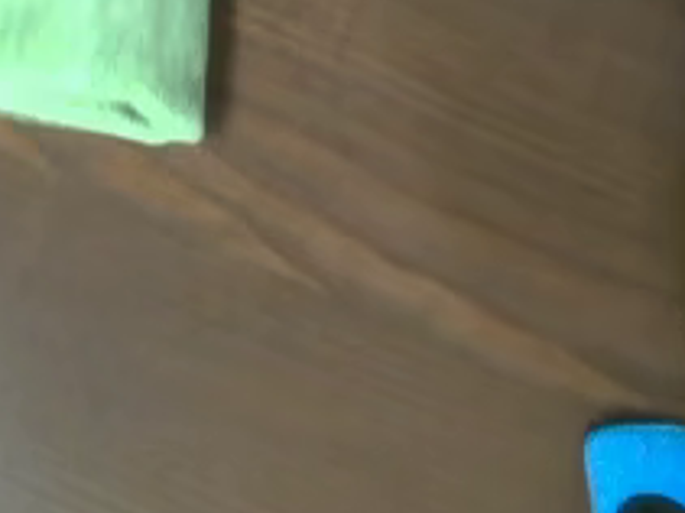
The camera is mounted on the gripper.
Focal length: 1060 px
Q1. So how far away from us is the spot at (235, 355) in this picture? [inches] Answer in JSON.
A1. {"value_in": 14.9}

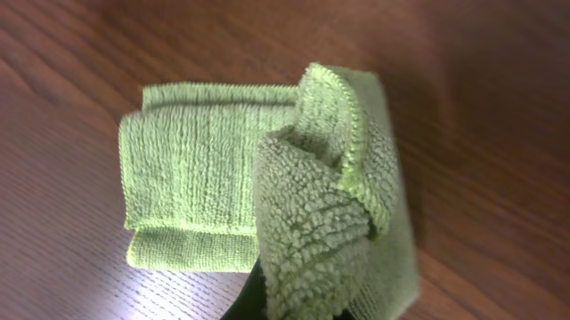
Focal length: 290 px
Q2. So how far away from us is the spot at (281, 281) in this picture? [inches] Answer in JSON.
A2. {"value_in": 2.8}

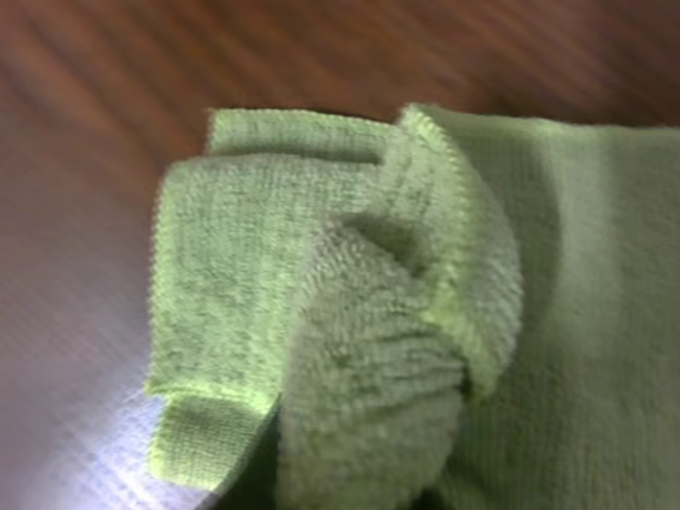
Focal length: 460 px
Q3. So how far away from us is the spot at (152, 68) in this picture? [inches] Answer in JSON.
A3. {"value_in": 5.9}

